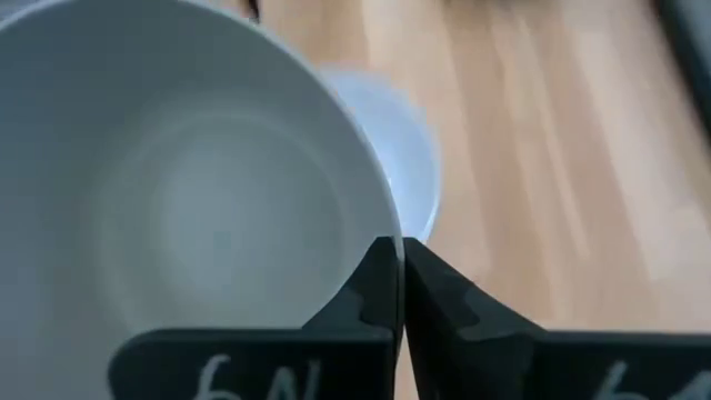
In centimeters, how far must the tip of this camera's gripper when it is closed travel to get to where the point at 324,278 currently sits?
4.5

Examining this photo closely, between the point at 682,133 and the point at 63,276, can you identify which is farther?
the point at 682,133

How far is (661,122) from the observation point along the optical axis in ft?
1.229

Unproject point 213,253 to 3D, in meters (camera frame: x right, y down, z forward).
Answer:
(-0.061, 0.022, 0.151)

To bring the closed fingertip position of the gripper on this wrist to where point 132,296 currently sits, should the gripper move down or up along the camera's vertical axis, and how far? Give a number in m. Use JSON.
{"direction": "down", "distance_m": 0.022}

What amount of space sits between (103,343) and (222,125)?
0.101 meters

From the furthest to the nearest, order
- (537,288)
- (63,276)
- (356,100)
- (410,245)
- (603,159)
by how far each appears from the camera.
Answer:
1. (603,159)
2. (537,288)
3. (356,100)
4. (63,276)
5. (410,245)

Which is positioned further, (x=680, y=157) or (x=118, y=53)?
(x=680, y=157)

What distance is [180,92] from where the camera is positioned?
13.5cm

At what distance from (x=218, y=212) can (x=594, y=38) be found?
1.507 feet

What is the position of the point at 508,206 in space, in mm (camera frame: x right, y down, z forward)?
(146, 5, 348)

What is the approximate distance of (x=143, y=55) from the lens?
0.402 feet

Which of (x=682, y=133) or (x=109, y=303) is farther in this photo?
(x=682, y=133)

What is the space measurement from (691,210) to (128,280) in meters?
0.465

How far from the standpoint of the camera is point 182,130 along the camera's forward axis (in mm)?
145

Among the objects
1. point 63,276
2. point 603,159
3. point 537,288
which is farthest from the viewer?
point 603,159

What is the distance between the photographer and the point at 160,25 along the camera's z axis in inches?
4.48

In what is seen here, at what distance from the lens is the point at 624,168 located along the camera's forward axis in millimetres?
359

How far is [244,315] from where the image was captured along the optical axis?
0.151 metres

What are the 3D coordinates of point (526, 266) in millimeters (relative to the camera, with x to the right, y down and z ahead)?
(155, 60, 330)

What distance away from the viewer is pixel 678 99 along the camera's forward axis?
1.255 ft

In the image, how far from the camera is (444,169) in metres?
0.359

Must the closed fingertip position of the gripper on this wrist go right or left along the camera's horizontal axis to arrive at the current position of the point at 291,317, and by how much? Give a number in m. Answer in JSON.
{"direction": "left", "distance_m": 0.038}

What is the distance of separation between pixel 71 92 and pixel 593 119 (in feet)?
1.420

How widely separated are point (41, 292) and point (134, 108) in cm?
7.9

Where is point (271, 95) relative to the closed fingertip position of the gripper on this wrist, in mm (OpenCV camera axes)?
(-42, -57, 21)
